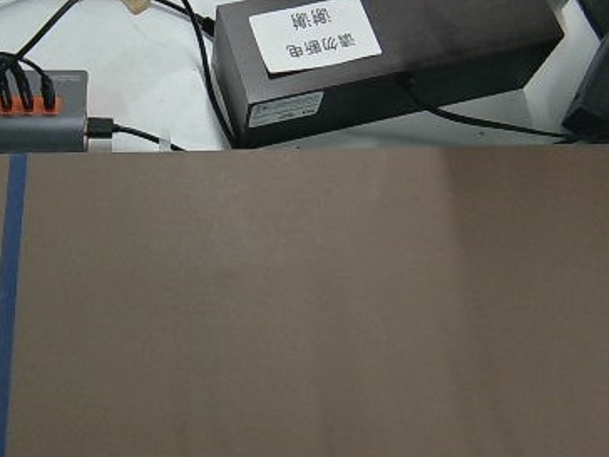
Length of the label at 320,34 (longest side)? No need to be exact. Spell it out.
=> Seventy-eight millimetres.
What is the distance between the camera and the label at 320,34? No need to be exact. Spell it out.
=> Five hundred twenty-two millimetres.
